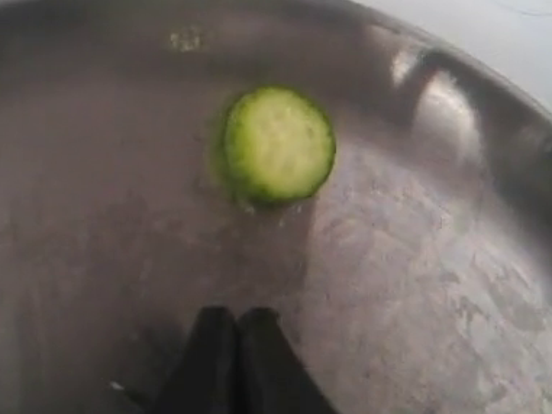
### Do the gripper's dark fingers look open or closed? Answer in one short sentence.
The gripper looks closed, with its finger tips close together.

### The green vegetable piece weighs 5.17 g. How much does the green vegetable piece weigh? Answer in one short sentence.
The green vegetable piece weighs 5.17 g.

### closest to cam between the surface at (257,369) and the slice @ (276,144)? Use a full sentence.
In this photo, of the surface at (257,369) and the slice @ (276,144), the one closer to the camera is the surface at (257,369).

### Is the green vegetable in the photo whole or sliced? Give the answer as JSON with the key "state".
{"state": "sliced"}

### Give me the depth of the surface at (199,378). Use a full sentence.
In camera coordinates, the surface at (199,378) has a depth of 9.2 centimeters.

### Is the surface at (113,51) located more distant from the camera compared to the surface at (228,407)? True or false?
true

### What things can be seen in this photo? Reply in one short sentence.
A round green slice of vegetable, a metal pan or tray, a dark gripper and a bit of white surface are in view.

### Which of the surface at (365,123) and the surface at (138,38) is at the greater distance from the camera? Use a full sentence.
Out of the surface at (365,123) and the surface at (138,38), the one further from the camera is the surface at (365,123).

